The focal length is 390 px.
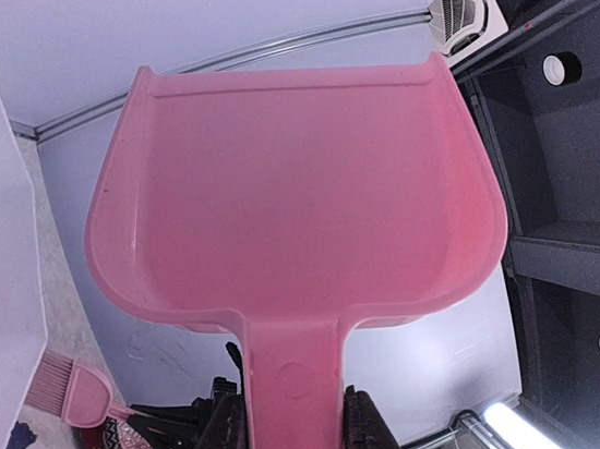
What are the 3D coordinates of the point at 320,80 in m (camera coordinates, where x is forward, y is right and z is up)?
(0.161, 0.009, 0.063)

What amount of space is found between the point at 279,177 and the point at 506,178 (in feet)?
10.604

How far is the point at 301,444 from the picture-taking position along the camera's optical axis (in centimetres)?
7.7

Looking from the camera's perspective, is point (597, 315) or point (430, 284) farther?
point (597, 315)

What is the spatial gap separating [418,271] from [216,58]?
0.743 metres

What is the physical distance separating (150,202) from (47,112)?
28.19 inches

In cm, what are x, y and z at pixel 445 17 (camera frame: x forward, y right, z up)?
(234.2, 104.7, 146.4)

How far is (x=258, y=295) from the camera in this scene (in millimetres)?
131

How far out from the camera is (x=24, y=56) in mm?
420

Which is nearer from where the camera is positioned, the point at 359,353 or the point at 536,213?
the point at 359,353

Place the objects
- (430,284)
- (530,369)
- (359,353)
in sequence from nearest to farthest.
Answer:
(430,284) → (359,353) → (530,369)

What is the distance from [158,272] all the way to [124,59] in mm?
605

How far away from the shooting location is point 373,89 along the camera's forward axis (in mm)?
157

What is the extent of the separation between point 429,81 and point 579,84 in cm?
293.6

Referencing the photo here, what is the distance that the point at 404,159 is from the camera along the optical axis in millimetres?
146

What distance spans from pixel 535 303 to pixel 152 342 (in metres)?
3.291

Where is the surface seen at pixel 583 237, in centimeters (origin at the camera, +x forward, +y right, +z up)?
(227.7, 205.5, -9.9)

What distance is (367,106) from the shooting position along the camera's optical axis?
0.155 m

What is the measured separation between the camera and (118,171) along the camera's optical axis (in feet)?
0.433

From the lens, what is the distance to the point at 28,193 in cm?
17.3

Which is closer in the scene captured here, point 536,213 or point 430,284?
point 430,284

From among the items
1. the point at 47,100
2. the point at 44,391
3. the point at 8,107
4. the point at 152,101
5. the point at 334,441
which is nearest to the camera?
the point at 334,441

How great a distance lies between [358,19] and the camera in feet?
2.522
